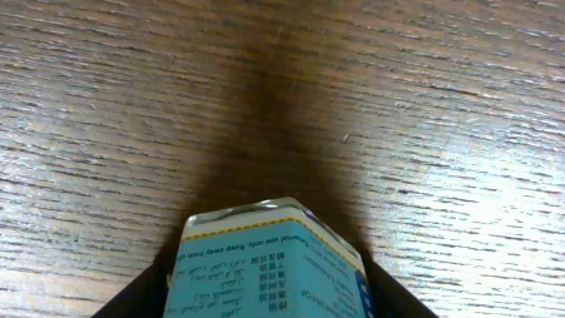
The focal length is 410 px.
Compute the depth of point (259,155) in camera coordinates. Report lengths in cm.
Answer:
7.9 cm from the camera.
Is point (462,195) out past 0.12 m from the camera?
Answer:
No.
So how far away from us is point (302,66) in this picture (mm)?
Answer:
70 mm.
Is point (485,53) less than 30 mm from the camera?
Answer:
No.
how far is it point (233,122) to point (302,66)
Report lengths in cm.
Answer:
They're about 1.6 cm apart.
